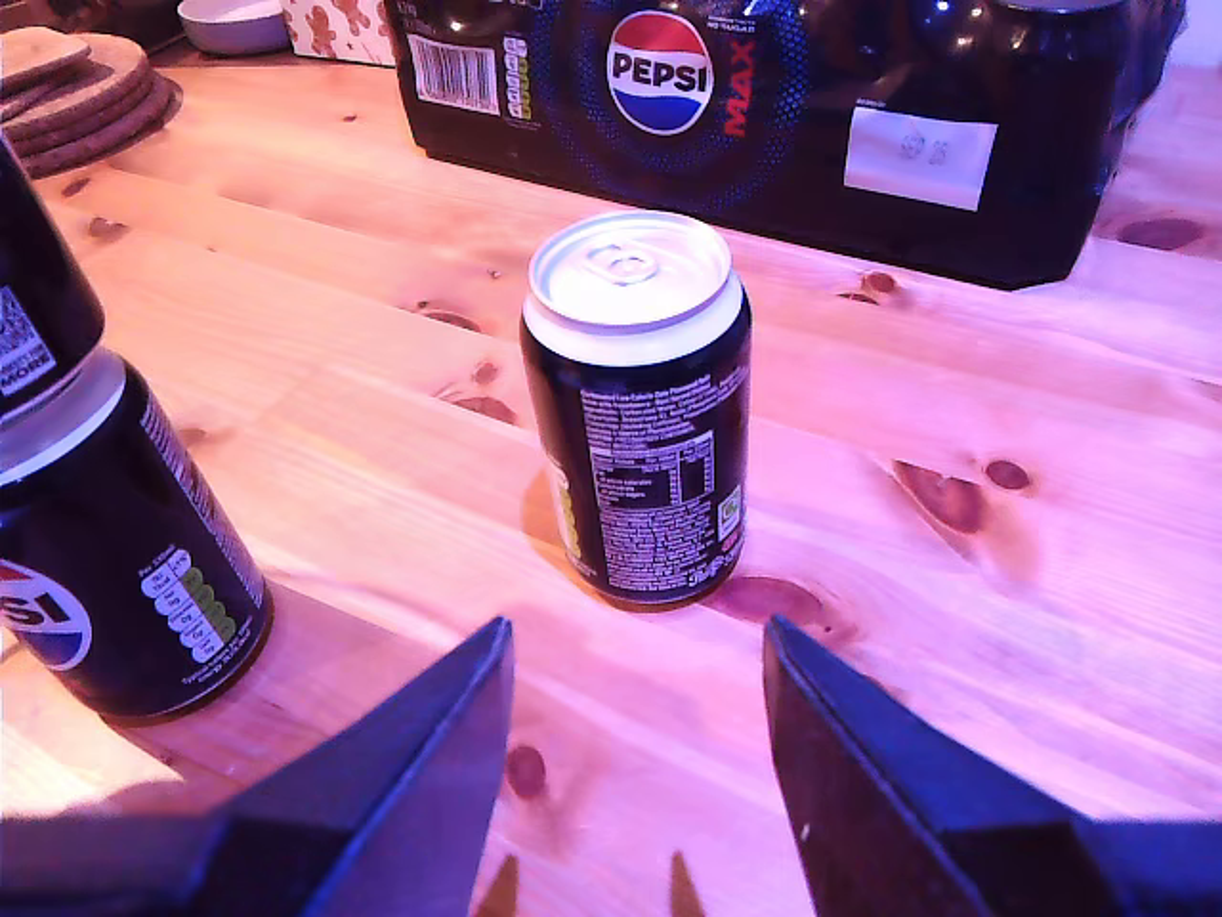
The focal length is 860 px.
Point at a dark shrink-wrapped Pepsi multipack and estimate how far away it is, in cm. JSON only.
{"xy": [800, 117], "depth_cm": 39.5}
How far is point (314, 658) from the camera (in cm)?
28.5
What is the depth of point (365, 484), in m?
0.341
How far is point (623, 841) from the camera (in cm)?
23.5
